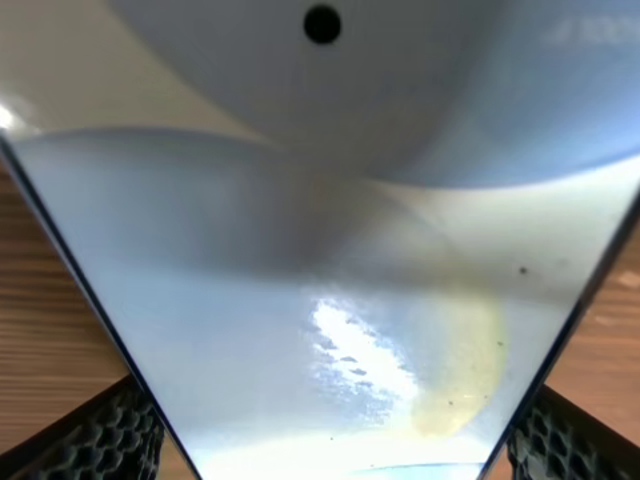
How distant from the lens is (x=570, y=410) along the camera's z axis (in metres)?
0.072

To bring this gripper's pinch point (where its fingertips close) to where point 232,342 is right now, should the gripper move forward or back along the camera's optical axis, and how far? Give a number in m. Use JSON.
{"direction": "back", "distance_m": 0.021}

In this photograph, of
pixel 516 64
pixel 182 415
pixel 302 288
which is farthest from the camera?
pixel 182 415

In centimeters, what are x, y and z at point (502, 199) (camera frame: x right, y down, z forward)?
(2.4, -0.5, 5.5)

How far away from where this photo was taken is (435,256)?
2.40 inches

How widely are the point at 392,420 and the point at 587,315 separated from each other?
46 mm

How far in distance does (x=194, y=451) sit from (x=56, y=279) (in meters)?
0.047

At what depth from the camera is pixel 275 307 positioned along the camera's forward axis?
0.068 m

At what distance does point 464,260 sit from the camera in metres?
0.061

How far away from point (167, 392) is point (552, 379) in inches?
3.49

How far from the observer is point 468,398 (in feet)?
0.263

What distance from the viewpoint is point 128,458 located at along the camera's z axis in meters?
0.083

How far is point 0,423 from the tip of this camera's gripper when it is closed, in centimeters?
9.0

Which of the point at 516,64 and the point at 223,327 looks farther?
the point at 223,327

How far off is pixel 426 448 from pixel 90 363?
7.5cm

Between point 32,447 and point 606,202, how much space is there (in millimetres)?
86

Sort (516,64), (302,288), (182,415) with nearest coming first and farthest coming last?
(516,64) → (302,288) → (182,415)

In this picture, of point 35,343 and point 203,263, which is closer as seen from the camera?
point 203,263

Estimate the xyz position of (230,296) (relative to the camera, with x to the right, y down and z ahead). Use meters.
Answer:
(-0.014, 0.009, 0.068)

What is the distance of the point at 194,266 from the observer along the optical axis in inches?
2.53

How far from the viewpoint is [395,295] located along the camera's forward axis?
66 millimetres

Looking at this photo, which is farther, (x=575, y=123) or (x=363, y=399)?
(x=363, y=399)

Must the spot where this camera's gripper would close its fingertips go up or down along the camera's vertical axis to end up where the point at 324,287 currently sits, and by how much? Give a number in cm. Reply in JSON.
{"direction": "up", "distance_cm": 2.7}

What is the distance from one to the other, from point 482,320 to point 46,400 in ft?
0.342

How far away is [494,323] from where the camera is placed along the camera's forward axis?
0.225 feet

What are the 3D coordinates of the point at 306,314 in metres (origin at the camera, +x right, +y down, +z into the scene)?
(-0.002, 0.012, 0.069)

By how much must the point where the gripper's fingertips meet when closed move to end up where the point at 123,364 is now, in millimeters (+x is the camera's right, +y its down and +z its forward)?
(-47, -6, 2)
